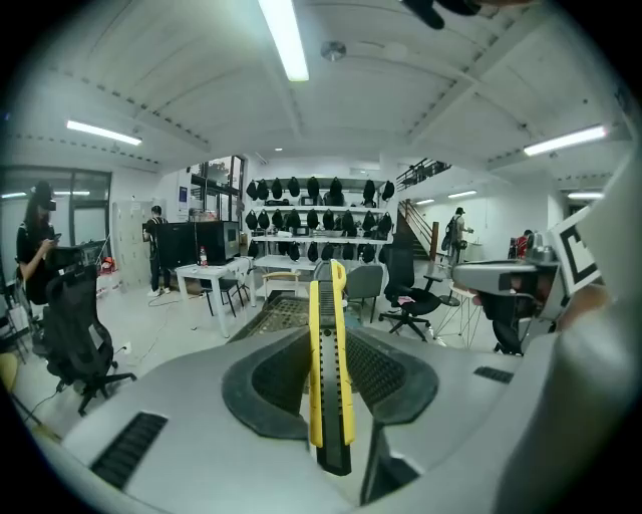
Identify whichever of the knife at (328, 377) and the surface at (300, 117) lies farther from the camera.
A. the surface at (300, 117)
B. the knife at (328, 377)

A

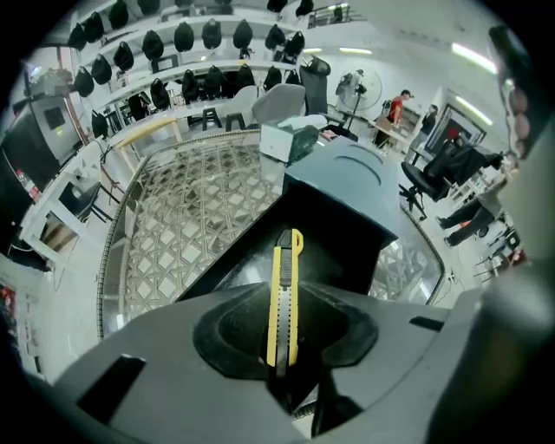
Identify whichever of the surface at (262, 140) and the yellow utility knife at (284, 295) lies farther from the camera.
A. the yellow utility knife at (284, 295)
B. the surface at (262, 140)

B

